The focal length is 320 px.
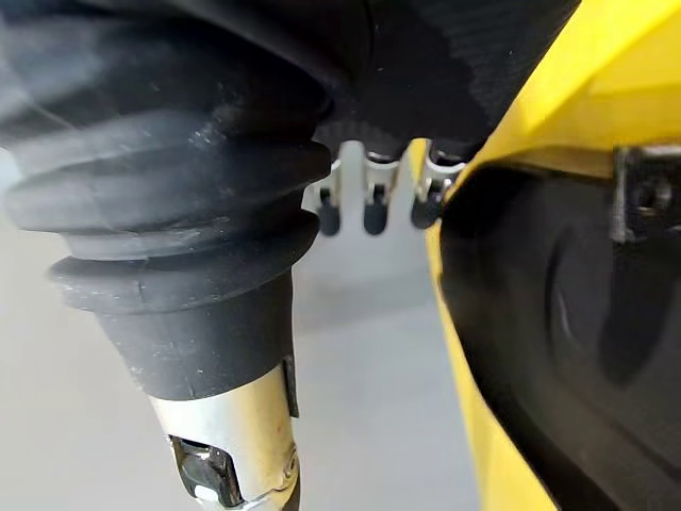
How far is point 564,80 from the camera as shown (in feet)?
0.44

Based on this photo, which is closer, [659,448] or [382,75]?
[382,75]

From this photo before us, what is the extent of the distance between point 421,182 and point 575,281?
0.09 m

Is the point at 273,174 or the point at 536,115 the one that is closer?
the point at 273,174

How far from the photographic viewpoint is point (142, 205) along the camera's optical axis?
50 millimetres

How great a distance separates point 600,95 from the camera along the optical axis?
0.398 ft

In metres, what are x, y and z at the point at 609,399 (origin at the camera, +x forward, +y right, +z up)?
(0.145, 0.126, -0.060)

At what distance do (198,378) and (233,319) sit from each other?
0.02 m

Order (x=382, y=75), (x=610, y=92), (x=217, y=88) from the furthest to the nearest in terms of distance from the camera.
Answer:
(x=610, y=92)
(x=382, y=75)
(x=217, y=88)

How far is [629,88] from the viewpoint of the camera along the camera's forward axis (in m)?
0.11

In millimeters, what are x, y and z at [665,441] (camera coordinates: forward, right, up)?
(121, 129, -67)

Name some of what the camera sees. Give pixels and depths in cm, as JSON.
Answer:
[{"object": "black housing", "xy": [552, 351], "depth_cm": 17.3}]

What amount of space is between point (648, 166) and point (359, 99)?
107 millimetres

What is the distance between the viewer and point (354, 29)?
0.05 metres

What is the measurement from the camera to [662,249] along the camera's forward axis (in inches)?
4.43

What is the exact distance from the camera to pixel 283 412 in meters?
0.09

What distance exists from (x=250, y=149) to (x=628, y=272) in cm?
15.6

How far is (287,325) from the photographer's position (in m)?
0.08
